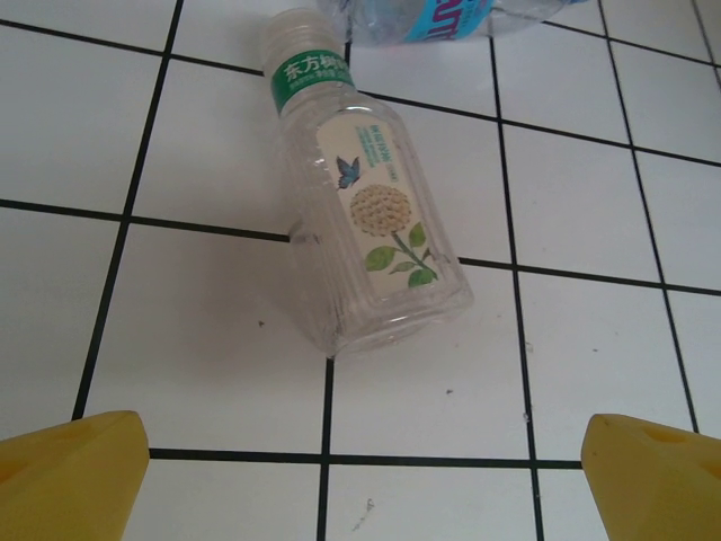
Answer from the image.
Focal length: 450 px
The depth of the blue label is 24.5 centimetres.
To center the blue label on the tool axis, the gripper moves 4.6 centimetres to the right and 8.9 centimetres up.
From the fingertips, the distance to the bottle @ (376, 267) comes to 7.7 centimetres.
